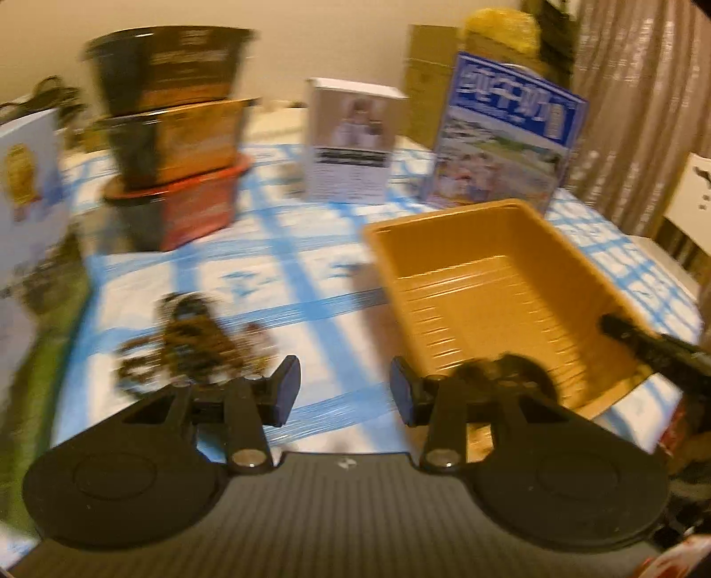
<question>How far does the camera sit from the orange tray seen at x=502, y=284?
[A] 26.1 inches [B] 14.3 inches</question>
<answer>B</answer>
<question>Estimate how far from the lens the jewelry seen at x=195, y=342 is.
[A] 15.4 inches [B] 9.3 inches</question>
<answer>B</answer>
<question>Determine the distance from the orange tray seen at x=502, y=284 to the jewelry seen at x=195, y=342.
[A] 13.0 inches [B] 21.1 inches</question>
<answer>A</answer>
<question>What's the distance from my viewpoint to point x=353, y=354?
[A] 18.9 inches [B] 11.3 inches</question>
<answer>B</answer>
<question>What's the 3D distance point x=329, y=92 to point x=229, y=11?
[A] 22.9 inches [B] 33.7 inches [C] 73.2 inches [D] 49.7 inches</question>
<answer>B</answer>
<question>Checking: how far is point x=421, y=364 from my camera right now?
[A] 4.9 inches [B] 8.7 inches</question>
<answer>B</answer>
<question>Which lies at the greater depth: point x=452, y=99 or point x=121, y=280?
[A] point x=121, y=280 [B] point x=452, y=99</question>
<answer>B</answer>
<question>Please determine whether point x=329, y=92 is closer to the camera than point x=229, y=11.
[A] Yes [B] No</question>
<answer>A</answer>
